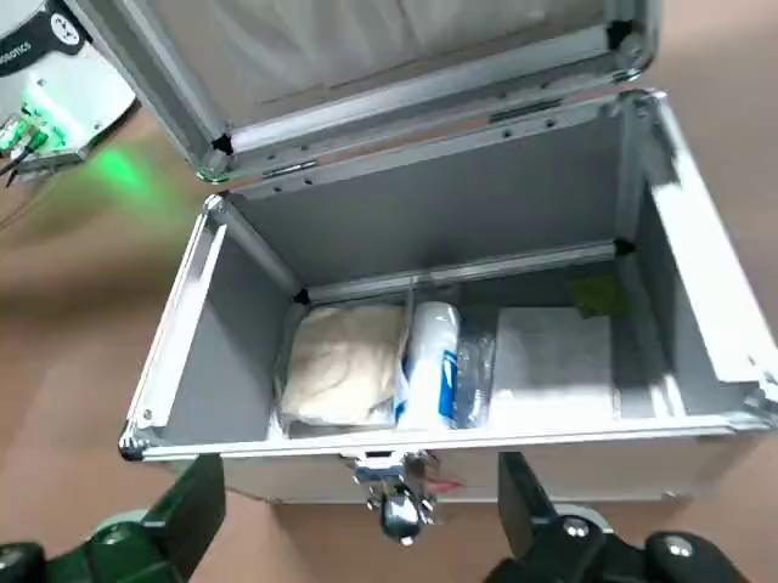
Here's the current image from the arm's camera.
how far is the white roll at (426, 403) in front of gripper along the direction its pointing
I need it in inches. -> 4.2
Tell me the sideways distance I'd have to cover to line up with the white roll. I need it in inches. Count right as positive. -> 1.1
